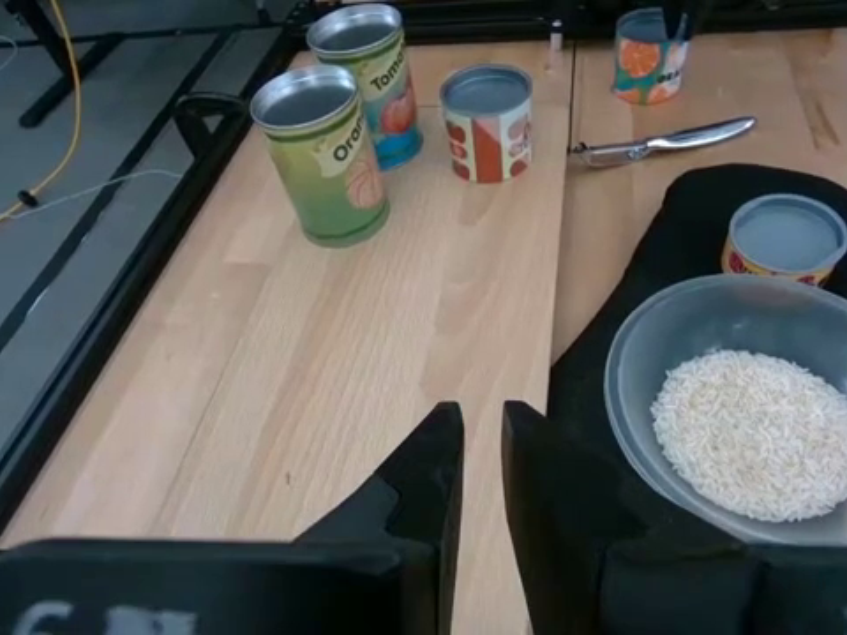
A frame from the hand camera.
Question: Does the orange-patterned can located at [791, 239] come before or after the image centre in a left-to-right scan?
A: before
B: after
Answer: B

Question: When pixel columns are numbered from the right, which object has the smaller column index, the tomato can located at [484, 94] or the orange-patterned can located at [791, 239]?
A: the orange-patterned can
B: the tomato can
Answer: A

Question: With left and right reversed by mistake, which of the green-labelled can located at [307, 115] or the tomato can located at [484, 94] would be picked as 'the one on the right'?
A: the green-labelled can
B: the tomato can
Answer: A

